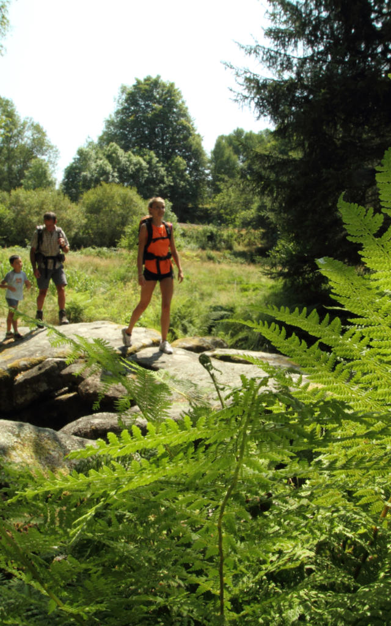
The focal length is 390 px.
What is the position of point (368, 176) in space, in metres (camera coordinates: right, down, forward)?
(3.34, -2.63, 7.51)

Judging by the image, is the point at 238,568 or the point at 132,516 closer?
the point at 238,568

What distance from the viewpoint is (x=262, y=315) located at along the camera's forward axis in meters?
8.94

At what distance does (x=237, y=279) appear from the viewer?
49.6ft

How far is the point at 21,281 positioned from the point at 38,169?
152 feet

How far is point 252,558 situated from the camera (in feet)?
1.63

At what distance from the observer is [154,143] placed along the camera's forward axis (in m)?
57.5

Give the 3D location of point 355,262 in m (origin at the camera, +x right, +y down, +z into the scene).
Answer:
(3.45, -1.09, 8.35)

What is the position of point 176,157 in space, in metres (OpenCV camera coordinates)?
(-2.60, -21.71, 54.16)

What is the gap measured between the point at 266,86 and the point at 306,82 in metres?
1.00

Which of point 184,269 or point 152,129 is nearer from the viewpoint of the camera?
point 184,269

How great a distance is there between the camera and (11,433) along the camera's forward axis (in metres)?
2.13

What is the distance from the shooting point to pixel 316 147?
27.6 feet

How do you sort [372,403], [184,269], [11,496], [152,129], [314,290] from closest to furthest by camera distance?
[372,403]
[11,496]
[314,290]
[184,269]
[152,129]

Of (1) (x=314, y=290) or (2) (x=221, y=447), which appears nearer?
(2) (x=221, y=447)

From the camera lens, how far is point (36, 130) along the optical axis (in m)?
50.5

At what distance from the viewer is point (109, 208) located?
90.1 feet

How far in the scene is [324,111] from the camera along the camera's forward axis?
26.0 feet

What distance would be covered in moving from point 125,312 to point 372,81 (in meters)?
6.89

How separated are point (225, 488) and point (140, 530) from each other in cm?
21

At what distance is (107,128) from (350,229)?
219 ft

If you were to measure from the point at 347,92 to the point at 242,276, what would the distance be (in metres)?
9.02

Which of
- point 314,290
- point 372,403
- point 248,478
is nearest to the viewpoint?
point 248,478
